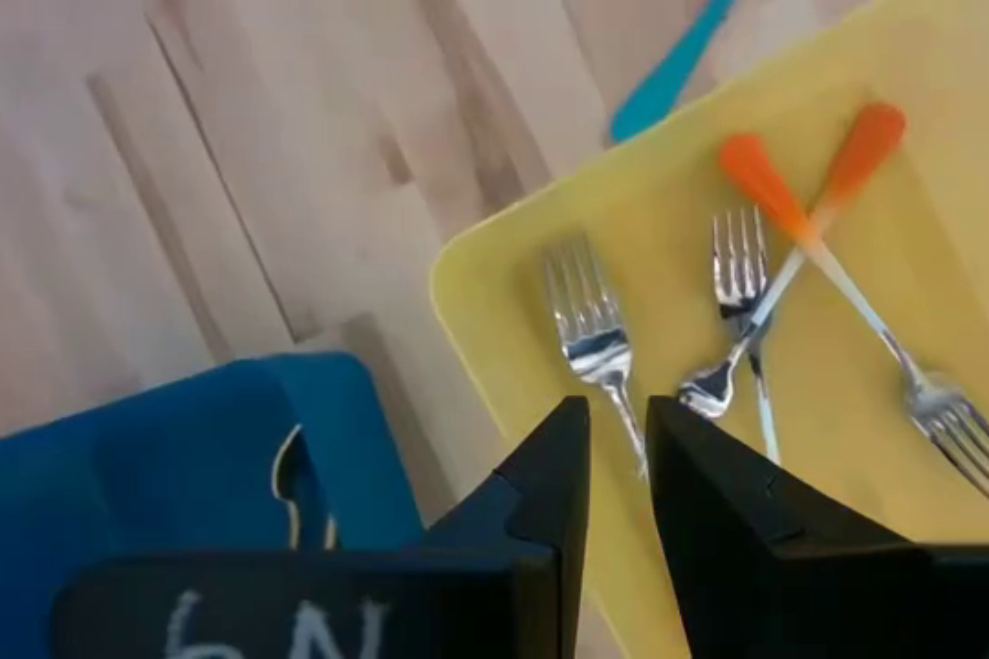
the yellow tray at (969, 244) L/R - Right.
